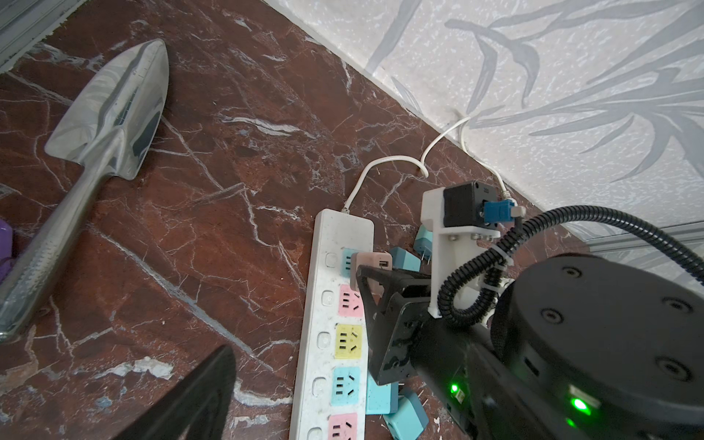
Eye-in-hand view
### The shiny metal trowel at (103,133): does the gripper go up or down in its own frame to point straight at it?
It's up.

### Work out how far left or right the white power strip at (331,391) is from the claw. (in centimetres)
Looks like 2 cm left.

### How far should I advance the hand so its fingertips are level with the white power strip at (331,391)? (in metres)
About 0.10 m, forward only.

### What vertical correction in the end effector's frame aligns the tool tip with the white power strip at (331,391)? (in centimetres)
You'd move 19 cm down.

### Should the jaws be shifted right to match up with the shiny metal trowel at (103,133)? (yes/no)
No

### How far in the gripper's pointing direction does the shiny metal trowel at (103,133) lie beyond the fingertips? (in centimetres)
The shiny metal trowel at (103,133): 19 cm.

